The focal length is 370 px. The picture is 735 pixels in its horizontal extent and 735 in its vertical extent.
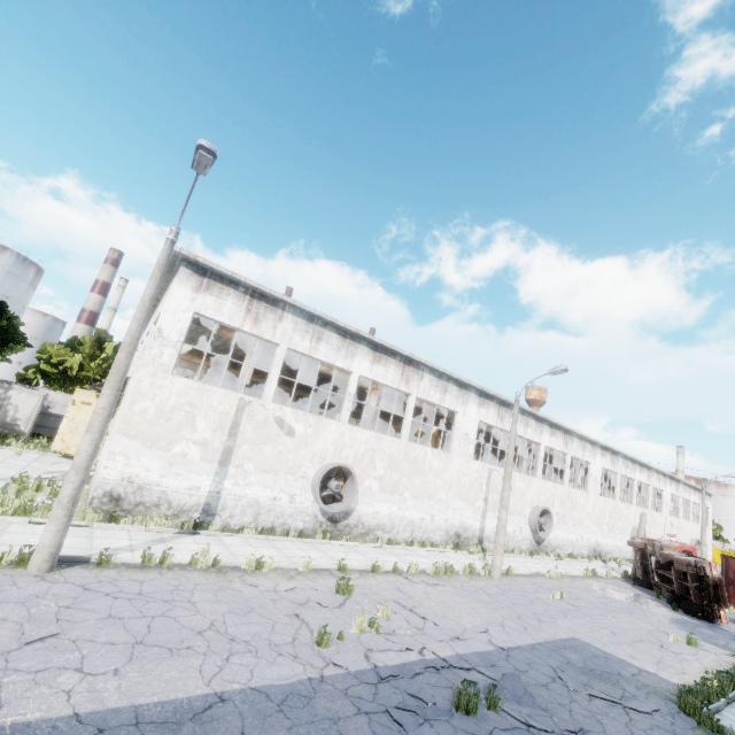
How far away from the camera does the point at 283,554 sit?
13.5 meters

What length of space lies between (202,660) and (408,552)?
13.5 m

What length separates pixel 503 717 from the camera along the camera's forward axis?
6.76m

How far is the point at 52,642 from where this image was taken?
600 centimetres

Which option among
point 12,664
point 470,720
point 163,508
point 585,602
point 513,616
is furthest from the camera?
point 585,602

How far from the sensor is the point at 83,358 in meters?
30.0

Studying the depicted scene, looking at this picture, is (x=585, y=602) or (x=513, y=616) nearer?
(x=513, y=616)

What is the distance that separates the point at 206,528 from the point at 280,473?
3.52 metres

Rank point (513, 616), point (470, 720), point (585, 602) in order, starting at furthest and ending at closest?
point (585, 602) → point (513, 616) → point (470, 720)

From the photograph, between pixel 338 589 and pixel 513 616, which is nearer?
pixel 338 589

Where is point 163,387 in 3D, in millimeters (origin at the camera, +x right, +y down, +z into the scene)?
(-7627, 752, 13750)

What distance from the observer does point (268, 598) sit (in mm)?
9461

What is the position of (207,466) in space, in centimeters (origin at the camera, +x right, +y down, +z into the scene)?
(-629, 390, 1442)

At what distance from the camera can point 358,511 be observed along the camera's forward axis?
18.3 meters

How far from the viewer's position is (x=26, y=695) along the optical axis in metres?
4.88

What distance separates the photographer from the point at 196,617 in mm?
7793

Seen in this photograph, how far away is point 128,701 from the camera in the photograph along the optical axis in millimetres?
5168

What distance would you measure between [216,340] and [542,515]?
27886mm

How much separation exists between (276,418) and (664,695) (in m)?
14.6

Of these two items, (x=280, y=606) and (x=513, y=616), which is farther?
(x=513, y=616)

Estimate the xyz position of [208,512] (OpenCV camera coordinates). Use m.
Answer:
(-6.20, 5.66, 14.33)

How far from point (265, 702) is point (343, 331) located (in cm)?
1462

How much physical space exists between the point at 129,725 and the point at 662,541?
102 ft
